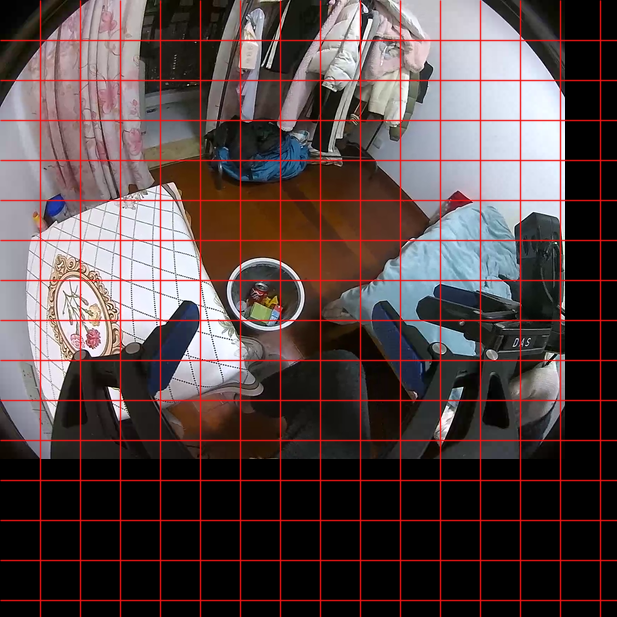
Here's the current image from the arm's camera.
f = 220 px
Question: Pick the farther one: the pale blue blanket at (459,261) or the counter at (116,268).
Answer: The pale blue blanket

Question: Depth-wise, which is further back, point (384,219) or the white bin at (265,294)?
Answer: Point (384,219)

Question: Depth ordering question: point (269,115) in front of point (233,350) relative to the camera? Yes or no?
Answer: No

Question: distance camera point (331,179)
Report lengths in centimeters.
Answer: 160.9 centimetres

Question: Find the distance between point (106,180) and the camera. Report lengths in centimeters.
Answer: 86.4 centimetres

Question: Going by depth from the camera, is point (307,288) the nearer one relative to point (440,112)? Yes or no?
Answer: Yes

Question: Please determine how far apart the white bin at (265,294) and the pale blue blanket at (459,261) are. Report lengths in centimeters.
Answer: 71.9 centimetres

